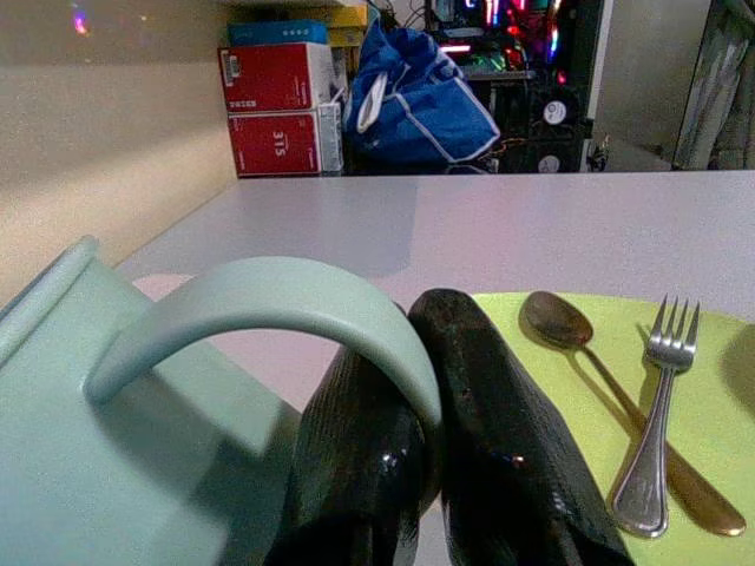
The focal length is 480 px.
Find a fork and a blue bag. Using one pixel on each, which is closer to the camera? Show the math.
Fork: pixel (655, 426), depth: about 22.0 cm
Blue bag: pixel (419, 89), depth: about 86.6 cm
Compare the depths: 22.0 < 86.6
Closer: fork
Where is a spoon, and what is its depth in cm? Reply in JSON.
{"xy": [590, 355], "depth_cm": 28.2}
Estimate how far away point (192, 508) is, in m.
0.076
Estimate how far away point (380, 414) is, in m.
0.061
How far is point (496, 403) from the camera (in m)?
0.062
